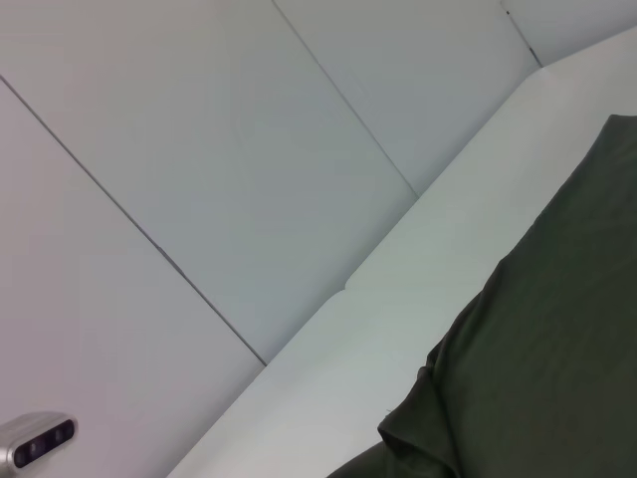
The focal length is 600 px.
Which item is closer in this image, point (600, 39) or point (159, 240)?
point (159, 240)

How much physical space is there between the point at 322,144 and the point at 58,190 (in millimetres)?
394

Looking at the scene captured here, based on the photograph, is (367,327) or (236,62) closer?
(367,327)

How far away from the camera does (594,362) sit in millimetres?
437

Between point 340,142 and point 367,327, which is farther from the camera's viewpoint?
point 340,142

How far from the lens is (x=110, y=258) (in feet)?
2.652

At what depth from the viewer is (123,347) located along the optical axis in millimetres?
809

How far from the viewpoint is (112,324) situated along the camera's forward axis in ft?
2.640

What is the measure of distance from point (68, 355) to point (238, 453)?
0.256 m

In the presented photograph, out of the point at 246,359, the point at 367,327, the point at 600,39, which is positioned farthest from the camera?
the point at 600,39

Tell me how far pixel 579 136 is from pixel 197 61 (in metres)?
0.531

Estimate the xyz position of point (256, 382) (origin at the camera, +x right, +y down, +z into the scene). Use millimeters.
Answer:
(-96, 200, 851)

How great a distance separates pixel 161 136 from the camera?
84.7 centimetres

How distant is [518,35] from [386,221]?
44.2cm

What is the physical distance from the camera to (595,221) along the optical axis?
582 mm

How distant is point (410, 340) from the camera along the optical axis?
25.71 inches

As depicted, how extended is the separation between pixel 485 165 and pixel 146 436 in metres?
0.622

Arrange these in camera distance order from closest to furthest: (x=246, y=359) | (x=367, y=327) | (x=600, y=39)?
(x=367, y=327)
(x=246, y=359)
(x=600, y=39)

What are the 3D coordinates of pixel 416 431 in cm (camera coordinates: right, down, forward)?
(7.2, 14.8, 47.2)

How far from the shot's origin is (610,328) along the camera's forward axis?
455 millimetres

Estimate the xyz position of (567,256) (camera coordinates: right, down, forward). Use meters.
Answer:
(0.227, 0.014, 0.565)

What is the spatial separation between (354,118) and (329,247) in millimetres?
217

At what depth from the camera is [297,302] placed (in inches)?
36.62
